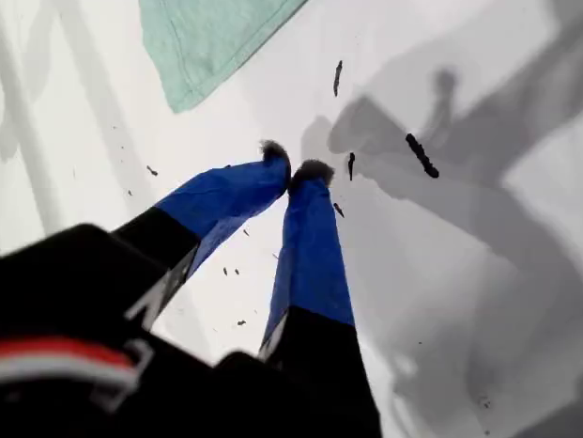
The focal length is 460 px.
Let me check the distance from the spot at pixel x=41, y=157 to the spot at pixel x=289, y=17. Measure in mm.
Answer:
321 millimetres
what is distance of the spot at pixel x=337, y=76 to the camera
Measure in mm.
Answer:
161 millimetres
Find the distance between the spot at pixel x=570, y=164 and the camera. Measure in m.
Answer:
0.122 metres
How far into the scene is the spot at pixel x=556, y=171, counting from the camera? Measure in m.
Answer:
0.125 metres
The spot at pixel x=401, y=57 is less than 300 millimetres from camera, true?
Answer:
Yes
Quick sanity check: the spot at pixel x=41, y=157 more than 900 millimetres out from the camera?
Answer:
No
